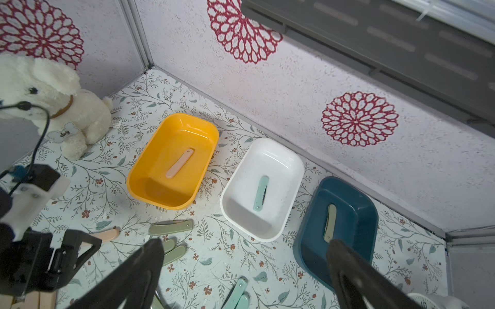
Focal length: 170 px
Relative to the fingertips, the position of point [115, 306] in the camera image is lower.
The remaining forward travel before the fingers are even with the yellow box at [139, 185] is 292 mm.
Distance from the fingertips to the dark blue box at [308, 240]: 433 mm.
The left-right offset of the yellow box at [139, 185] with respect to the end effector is 271 mm to the left.
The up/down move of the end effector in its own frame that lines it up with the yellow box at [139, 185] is 179 mm down.
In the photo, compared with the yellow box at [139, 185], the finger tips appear lower.
